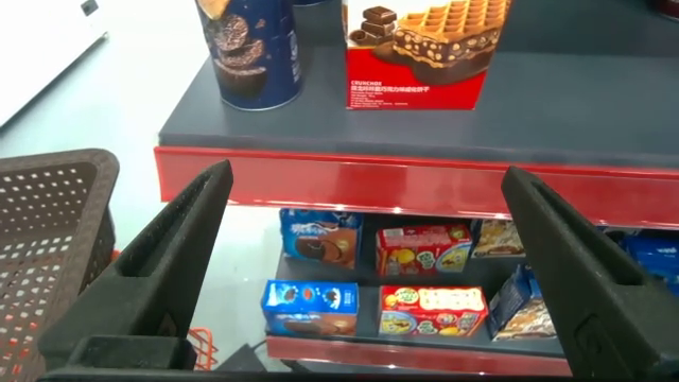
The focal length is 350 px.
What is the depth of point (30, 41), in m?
1.827
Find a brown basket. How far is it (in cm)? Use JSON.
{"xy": [44, 244], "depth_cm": 34.2}
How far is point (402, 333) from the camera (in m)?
0.534
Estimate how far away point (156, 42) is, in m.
2.295
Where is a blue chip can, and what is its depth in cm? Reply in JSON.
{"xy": [255, 53], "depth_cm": 22.9}
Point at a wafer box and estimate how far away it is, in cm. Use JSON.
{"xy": [418, 53], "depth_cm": 22.5}
